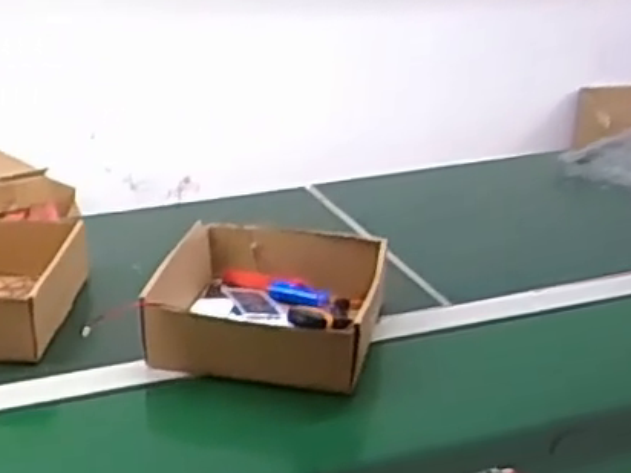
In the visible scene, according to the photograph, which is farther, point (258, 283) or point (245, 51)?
point (245, 51)

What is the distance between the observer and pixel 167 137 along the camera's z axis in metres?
2.510

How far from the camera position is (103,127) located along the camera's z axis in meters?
2.450

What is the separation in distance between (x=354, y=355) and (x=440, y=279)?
68.9 cm

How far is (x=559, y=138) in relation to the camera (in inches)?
103.89

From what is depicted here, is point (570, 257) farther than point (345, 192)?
No

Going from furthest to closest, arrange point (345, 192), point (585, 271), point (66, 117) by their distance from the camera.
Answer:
1. point (66, 117)
2. point (345, 192)
3. point (585, 271)

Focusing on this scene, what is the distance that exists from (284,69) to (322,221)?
4.385 feet

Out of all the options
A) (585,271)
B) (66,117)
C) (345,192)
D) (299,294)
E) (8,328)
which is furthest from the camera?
(66,117)

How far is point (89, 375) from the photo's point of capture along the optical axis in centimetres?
86.6

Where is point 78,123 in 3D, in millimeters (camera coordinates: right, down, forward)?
(-636, -305, 2476)

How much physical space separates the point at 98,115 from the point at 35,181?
0.385 metres

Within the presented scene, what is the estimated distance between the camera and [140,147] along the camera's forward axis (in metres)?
2.502

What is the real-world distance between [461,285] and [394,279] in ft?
1.539

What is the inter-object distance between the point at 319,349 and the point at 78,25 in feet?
6.060

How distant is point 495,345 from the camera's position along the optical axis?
98.6 centimetres

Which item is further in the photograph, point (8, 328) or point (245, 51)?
point (245, 51)

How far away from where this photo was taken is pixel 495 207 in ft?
4.685

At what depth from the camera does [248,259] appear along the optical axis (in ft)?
3.305

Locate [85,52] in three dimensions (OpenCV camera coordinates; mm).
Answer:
(-610, -486, 2447)

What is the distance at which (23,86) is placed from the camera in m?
2.421

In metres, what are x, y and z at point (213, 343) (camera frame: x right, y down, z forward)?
(-0.094, 0.098, 0.848)

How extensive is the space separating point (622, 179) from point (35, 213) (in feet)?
4.381
